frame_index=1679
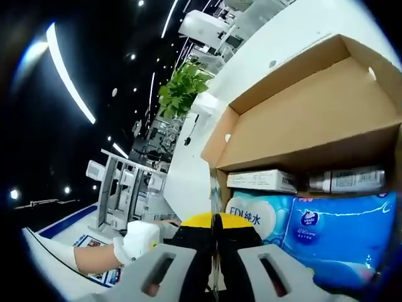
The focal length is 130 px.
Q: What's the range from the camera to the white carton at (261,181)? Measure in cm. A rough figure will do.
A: 18 cm or so.
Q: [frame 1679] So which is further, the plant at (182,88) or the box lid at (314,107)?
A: The plant is further.
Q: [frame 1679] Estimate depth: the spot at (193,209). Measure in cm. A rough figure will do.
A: Somewhere near 53 cm.
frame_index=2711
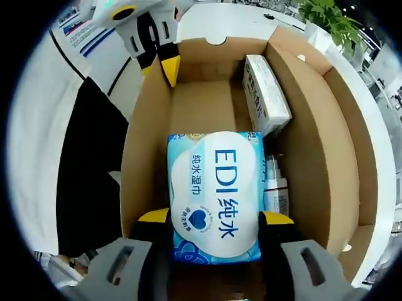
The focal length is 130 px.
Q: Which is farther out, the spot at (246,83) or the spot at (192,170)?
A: The spot at (246,83) is more distant.
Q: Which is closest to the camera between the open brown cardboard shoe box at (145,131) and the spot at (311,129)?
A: The spot at (311,129) is closer to the camera.
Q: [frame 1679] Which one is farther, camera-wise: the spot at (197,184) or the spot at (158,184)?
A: That would be the spot at (158,184).
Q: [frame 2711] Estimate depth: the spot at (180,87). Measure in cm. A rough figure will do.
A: Roughly 21 cm.
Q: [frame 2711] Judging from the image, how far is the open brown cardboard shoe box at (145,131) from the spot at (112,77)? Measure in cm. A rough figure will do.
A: I get 205 cm.
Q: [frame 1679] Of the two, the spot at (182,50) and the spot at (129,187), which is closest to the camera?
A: The nearer one is the spot at (129,187).
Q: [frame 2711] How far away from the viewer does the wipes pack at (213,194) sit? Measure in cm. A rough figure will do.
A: I'd estimate 10 cm.
